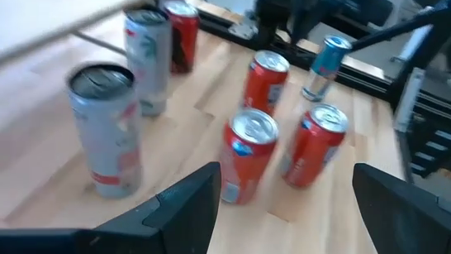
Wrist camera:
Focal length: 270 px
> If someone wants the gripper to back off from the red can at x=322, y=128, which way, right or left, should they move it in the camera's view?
Left.
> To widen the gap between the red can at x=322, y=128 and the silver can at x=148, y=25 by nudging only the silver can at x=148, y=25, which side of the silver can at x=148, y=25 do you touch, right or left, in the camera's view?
Right.
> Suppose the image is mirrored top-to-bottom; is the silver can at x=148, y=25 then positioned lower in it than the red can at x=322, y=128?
Yes.
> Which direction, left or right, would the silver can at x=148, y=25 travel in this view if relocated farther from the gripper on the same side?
Left.
